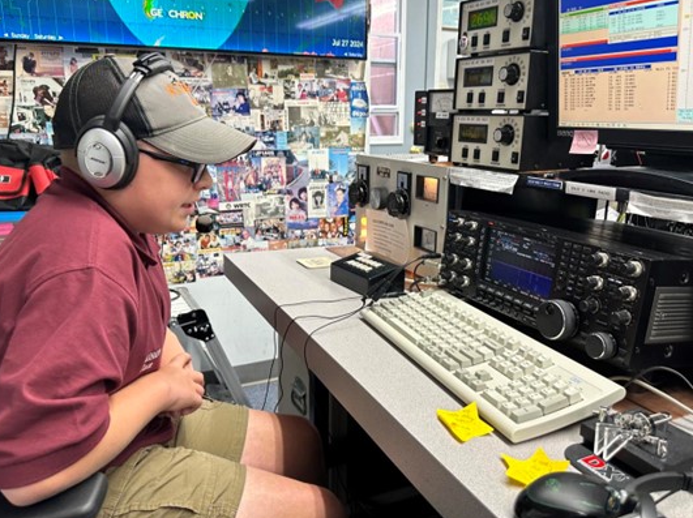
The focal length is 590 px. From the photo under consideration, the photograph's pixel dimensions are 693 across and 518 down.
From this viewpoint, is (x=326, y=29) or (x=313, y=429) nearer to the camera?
(x=313, y=429)

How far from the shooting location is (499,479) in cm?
69

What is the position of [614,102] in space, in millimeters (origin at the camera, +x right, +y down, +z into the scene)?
(510, -298, 1118)

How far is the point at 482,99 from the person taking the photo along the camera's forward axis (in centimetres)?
139

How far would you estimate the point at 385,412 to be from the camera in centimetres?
85

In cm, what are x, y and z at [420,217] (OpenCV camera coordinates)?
(19, -11, 149)

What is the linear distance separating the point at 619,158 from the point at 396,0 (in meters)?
2.05

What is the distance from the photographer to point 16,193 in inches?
69.9

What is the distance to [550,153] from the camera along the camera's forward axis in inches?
51.2

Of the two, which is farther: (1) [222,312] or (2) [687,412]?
(1) [222,312]

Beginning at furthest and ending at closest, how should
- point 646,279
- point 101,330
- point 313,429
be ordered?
point 313,429
point 646,279
point 101,330

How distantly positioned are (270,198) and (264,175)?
102 mm

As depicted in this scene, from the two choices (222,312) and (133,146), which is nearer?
(133,146)

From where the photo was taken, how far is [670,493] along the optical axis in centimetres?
66

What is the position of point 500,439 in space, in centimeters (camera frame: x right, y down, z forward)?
(20, 24, 78)

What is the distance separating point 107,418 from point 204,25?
179cm

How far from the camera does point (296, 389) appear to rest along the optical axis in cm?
163

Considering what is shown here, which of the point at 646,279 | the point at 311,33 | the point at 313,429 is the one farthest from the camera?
the point at 311,33

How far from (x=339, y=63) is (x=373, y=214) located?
1058mm

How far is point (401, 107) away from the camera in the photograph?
3.16 meters

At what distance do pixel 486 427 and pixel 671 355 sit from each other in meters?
0.33

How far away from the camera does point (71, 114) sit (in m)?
0.84

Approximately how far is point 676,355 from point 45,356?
2.88 ft
